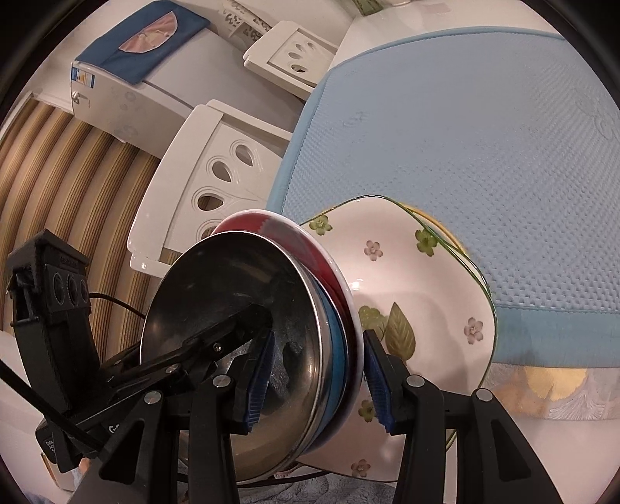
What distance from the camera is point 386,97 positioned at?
250 millimetres

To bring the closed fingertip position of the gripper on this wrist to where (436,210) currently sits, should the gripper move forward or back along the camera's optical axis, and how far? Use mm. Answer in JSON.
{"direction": "forward", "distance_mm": 51}

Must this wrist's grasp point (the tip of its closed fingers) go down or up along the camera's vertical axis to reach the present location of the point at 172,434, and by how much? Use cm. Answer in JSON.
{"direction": "down", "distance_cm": 2.0}

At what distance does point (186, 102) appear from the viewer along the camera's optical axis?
2.030 ft

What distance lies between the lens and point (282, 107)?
3.099 feet

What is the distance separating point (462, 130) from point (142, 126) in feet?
3.47

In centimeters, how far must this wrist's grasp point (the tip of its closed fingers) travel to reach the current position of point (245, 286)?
5.1

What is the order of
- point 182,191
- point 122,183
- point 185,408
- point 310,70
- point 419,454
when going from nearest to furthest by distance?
point 419,454
point 185,408
point 182,191
point 310,70
point 122,183

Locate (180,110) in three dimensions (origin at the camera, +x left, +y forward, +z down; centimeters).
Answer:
(47.2, 61.4, -58.0)

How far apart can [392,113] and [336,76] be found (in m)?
0.21

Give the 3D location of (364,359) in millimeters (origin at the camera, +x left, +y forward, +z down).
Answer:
(-25, 105, 42)

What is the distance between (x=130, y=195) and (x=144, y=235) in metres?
0.83

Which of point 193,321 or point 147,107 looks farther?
point 147,107

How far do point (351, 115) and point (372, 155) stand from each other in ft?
0.33

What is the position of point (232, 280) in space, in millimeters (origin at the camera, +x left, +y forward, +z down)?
(48, 140, 6)

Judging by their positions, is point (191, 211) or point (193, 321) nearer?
point (193, 321)

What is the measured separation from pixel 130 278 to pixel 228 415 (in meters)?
0.99

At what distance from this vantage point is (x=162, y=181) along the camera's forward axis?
294 mm

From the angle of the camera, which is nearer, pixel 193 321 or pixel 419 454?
pixel 419 454

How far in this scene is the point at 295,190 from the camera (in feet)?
1.00

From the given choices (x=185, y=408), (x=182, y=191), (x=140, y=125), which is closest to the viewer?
(x=185, y=408)

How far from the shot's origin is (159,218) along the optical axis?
0.29 m

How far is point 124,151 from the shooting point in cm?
73.9

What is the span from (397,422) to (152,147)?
1.22 metres

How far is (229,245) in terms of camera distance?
0.13 meters

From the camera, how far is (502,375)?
0.12 m

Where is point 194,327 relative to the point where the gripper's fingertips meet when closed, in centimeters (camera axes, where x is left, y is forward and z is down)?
(7.8, 1.0, 0.0)
